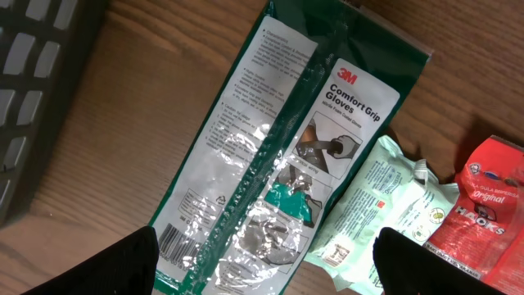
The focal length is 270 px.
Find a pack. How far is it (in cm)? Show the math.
Position in the image: (322, 76)
Opposite edges: (206, 118), (336, 196)
Apparent size = √((336 - 206)² + (196 - 118)²) = 152 px
True size ≈ 12.8 cm
Depth = focal length × true size / apparent size = 270 × 12.8 / 152 = 22.7 cm
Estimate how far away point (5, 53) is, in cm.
15.1
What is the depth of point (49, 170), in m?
0.247
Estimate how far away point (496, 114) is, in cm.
22.5
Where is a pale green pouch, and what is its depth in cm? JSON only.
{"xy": [395, 197], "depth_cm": 21.3}
